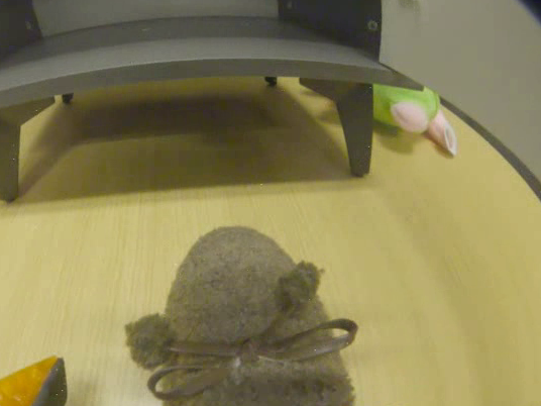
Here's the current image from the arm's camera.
Is it more than 94 millimetres from the camera to the spot at [134, 77]? Write 1 for yes and 0 for no. Answer: 1
does the spot at [123, 79] sit further than 300 millimetres away from the lens
Write 1 for yes and 0 for no. Answer: 0
the spot at [102, 198] further than 200 millimetres from cam
Write 1 for yes and 0 for no. Answer: 1
Is the spot at [28, 179] out past 110 millimetres from the camera? Write 1 for yes and 0 for no. Answer: 1
